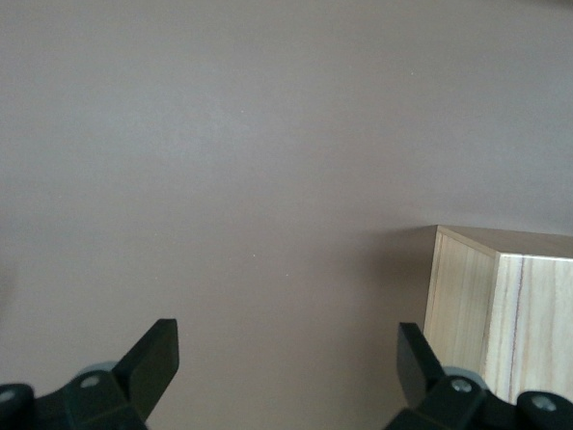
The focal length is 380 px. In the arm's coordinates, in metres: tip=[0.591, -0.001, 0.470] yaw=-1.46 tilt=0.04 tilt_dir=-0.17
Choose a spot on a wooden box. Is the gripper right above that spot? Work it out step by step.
Wooden box: at (522, 309)
Spot straight below the gripper: (303, 224)
Offset right in the picture ≈ 0.259 m
Offset up in the picture ≈ -0.082 m
Picture right, in the arm's axes = (cos(yaw), sin(yaw)) = (cos(-1.46), sin(-1.46)) = (0.111, -0.994)
Picture up, in the arm's axes = (-sin(yaw), cos(yaw)) = (0.994, 0.111)
Move = offset right × picture right + offset up × picture up = 0.259 × (0.111, -0.994) + (-0.082) × (0.994, 0.111) = (-0.053, -0.267) m
New position = tip + move = (0.591, -0.001) + (-0.053, -0.267) = (0.538, -0.268) m
Distance to move = √((-0.053)² + (-0.267)²) = 0.272 m
Lined up (within 0.02 m)? 0.272 ≥ 0.02, so no
